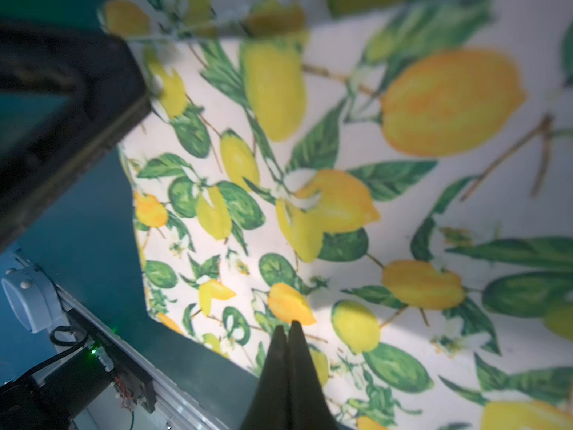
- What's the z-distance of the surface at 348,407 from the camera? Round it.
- 0.13 meters
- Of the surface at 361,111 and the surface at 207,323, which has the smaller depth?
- the surface at 361,111
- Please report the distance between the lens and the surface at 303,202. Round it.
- 0.09 meters
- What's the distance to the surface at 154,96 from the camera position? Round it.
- 0.10 meters
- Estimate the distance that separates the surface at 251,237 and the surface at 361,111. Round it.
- 0.07 meters
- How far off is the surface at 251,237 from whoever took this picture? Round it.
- 0.11 meters
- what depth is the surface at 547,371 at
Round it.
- 0.08 meters
